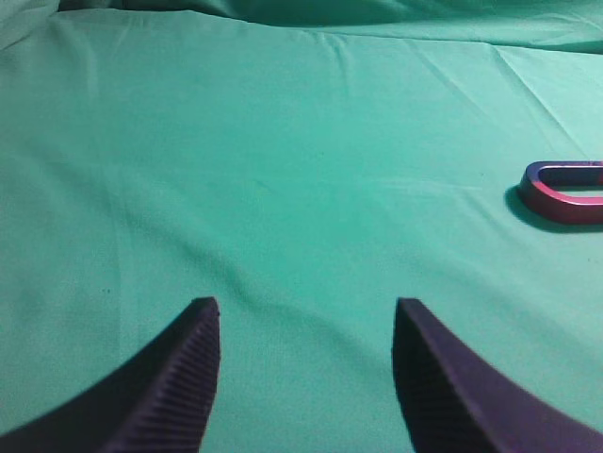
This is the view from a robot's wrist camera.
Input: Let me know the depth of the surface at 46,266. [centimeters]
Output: 26.5 cm.
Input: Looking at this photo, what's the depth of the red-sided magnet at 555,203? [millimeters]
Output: The camera is 322 mm from the red-sided magnet at 555,203.
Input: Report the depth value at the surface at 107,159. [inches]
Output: Looks like 13.6 in.
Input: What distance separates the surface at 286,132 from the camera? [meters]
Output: Around 0.395 m.
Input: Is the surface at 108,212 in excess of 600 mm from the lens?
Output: no
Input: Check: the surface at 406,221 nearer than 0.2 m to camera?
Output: no
